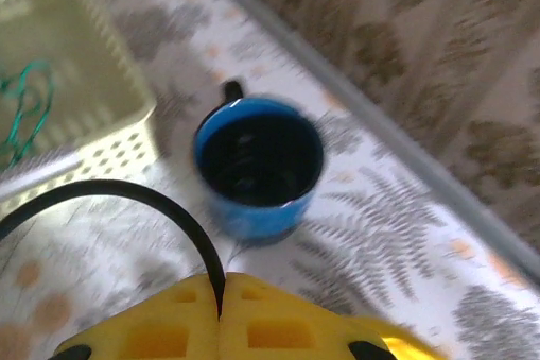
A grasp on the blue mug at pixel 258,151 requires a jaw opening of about 9 cm.
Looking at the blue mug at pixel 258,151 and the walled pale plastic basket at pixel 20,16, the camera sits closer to the blue mug.
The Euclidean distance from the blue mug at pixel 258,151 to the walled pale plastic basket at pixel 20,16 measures 34 cm.
